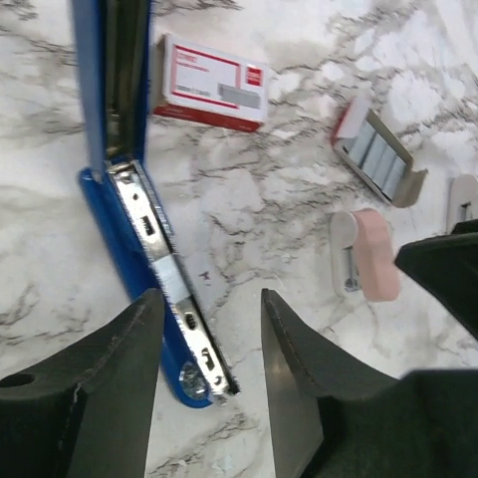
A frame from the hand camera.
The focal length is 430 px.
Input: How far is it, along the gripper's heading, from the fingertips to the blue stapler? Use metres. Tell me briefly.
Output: Roughly 0.066 meters ahead of the tips.
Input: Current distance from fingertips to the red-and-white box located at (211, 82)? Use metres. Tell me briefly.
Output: Looks like 0.145 meters.
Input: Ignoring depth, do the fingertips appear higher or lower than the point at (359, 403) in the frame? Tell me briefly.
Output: In the frame, the fingertips appear higher than the point at (359, 403).
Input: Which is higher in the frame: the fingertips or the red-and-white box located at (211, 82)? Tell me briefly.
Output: The red-and-white box located at (211, 82) is higher in the frame.
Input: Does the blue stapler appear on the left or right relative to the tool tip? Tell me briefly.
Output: Easy: left.
